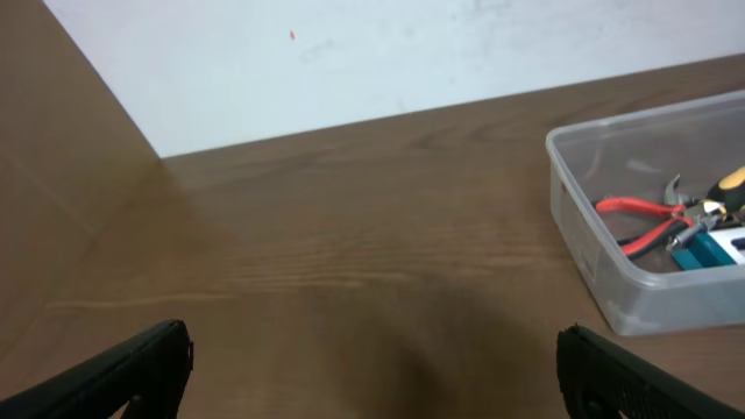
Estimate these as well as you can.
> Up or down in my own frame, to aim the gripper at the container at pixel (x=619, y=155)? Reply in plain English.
Move the gripper down.
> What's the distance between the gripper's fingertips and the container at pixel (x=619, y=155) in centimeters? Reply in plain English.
I'd put it at 39.3 cm.
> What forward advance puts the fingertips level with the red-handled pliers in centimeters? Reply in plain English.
28.1 cm.
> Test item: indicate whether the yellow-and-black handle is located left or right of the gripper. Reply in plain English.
The answer is right.
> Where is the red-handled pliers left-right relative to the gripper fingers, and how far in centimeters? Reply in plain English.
Something like 25.3 cm to the right.
